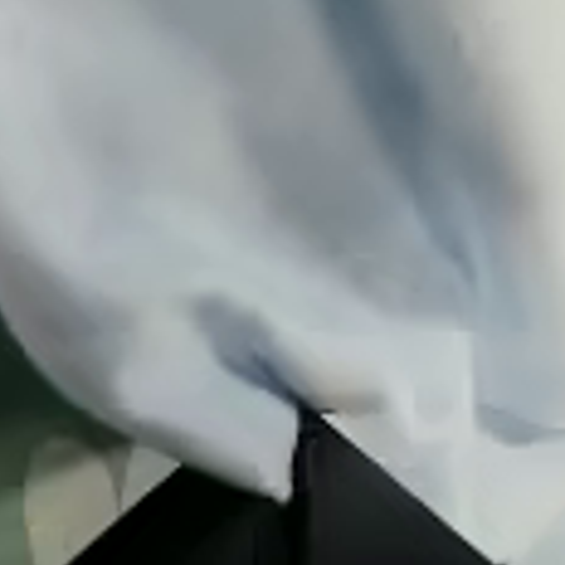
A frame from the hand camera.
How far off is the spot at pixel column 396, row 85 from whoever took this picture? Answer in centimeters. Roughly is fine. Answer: Roughly 16 cm.
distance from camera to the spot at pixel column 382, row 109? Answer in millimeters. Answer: Estimated at 166 mm.
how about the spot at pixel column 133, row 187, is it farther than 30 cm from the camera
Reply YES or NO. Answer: NO
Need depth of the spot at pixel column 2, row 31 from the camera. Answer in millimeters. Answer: 120 mm.
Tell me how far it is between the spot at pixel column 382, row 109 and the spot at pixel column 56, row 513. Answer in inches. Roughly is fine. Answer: Around 3 in, point to point.
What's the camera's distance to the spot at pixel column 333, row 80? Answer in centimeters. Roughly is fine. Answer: The camera is 16 cm from the spot at pixel column 333, row 80.
